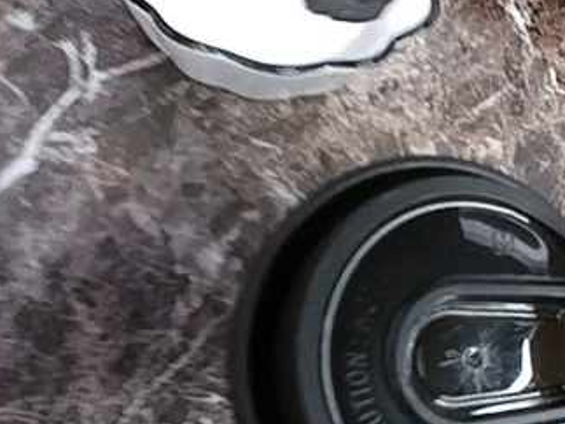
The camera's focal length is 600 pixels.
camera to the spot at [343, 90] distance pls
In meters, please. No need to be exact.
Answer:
0.26m
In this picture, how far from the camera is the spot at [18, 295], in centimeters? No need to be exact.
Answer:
21cm
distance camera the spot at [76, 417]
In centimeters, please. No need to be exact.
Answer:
20cm
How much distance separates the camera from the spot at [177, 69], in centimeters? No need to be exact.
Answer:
25cm
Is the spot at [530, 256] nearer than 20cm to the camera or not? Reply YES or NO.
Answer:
YES
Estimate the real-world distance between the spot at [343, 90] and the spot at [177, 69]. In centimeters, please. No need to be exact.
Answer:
7cm
